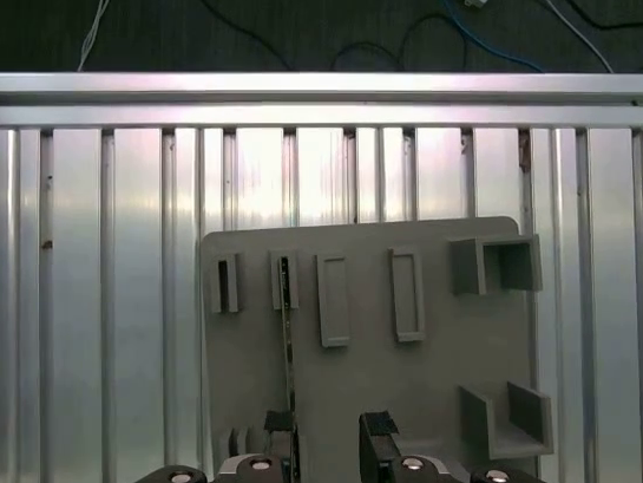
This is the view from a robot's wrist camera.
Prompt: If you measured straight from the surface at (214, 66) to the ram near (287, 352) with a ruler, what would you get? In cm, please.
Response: approx. 100.1 cm

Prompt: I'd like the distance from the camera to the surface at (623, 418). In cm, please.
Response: approx. 31.8 cm

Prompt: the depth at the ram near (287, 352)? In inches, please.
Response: approx. 11.4 in

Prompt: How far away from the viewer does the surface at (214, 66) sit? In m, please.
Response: approx. 1.127 m

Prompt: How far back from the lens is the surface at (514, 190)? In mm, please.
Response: approx. 322 mm

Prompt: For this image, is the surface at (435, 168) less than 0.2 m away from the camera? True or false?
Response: false

